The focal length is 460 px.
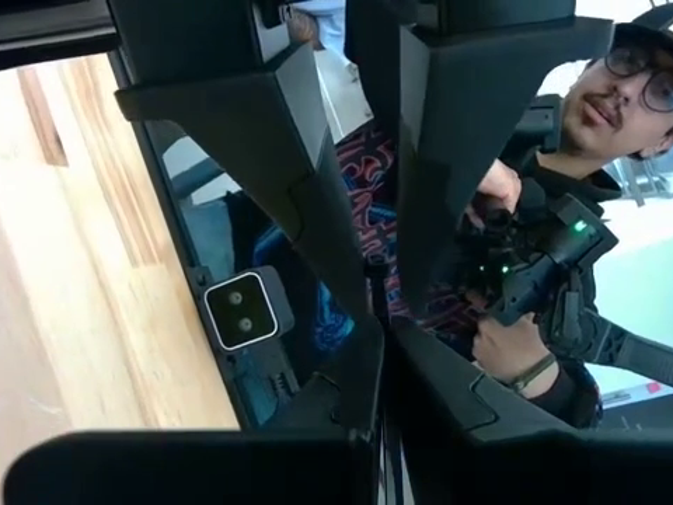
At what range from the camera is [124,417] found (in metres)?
0.237

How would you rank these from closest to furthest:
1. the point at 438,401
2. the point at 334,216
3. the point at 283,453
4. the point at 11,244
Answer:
the point at 283,453 < the point at 438,401 < the point at 334,216 < the point at 11,244

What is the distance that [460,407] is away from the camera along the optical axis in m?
0.063

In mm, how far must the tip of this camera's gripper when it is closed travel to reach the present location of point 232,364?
242

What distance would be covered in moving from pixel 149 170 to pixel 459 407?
0.313m

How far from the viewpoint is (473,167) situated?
8.7cm

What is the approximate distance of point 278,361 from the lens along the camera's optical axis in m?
0.317

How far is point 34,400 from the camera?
0.200 metres

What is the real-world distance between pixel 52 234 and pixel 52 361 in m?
0.067

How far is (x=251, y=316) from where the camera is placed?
0.307 meters

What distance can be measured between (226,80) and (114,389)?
211 millimetres

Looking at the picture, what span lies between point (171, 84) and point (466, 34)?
1.98 inches

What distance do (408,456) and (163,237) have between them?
0.270 m

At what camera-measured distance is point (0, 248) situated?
0.691 ft

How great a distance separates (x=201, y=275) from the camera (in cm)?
33.0

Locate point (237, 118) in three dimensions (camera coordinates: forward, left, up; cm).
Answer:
(8.4, 1.8, 2.5)

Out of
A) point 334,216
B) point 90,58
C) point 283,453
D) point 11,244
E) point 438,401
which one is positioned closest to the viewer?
point 283,453

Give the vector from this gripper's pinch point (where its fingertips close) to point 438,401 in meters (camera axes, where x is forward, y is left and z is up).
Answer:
(-0.043, -0.003, -0.002)

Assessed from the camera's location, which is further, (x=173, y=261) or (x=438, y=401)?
(x=173, y=261)

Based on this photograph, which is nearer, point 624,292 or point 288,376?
point 288,376

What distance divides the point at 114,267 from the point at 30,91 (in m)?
0.108

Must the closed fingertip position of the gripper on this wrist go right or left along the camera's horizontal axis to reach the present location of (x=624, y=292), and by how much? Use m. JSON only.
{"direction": "right", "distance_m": 1.674}

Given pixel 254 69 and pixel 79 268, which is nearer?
pixel 254 69

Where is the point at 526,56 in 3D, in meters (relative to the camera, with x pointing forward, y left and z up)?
(0.074, -0.031, 0.032)

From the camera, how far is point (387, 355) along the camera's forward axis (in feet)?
0.288

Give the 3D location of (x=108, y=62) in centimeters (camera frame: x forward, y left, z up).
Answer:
(32.8, 16.4, 13.6)

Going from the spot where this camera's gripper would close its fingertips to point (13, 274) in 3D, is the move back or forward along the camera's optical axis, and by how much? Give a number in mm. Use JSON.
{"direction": "forward", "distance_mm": 103}
